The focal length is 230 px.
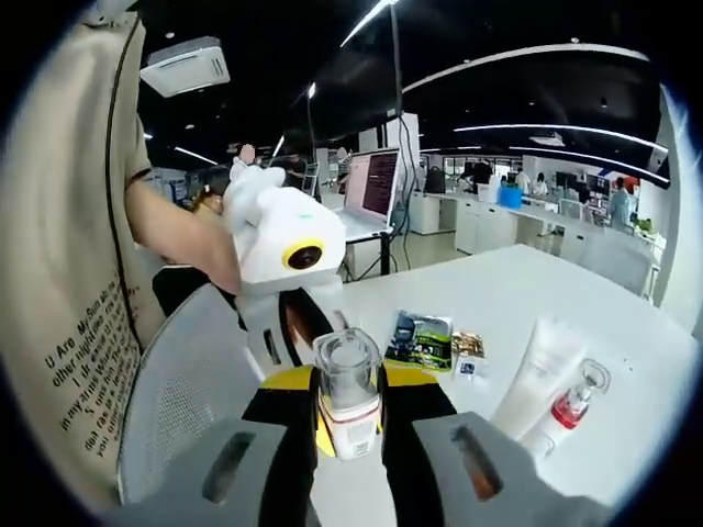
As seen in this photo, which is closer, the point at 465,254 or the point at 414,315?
the point at 414,315

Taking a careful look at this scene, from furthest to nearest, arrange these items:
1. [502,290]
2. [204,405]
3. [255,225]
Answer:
1. [502,290]
2. [204,405]
3. [255,225]

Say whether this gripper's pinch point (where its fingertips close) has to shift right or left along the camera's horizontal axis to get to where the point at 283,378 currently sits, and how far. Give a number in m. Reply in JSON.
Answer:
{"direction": "left", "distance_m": 0.040}

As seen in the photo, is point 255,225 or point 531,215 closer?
point 255,225

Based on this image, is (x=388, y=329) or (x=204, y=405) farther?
(x=388, y=329)

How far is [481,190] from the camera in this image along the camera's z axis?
8.187ft

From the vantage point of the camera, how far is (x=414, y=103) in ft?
11.784

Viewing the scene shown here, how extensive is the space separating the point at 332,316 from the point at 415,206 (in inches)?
145.20

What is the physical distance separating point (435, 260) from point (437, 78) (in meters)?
2.800

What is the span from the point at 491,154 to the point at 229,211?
6.066 meters

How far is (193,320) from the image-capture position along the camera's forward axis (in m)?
0.249

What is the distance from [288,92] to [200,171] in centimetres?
254.1

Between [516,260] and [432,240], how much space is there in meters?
2.669

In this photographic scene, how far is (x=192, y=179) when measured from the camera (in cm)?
382.6

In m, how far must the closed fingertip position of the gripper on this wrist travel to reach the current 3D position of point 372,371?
0.023

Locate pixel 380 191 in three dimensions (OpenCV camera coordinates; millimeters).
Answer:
(91, -211, 665)

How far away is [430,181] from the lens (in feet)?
11.028

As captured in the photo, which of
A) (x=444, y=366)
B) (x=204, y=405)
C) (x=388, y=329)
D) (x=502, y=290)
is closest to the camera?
(x=204, y=405)

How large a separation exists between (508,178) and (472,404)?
5597mm

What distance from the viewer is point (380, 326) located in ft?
1.487

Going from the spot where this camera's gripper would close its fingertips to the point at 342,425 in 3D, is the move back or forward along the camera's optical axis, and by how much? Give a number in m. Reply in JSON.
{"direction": "back", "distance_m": 0.023}

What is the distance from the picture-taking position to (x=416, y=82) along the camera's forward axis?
2.758 meters

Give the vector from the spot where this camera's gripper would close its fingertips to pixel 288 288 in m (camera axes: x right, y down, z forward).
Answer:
(-0.057, -0.036, 0.038)

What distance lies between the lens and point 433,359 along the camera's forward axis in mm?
346

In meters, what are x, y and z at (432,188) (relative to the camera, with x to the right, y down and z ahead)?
(1.300, -1.172, 3.373)

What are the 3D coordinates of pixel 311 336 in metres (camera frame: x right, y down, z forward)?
(-0.030, 0.058, 0.172)

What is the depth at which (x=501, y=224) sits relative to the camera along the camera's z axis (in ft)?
7.127
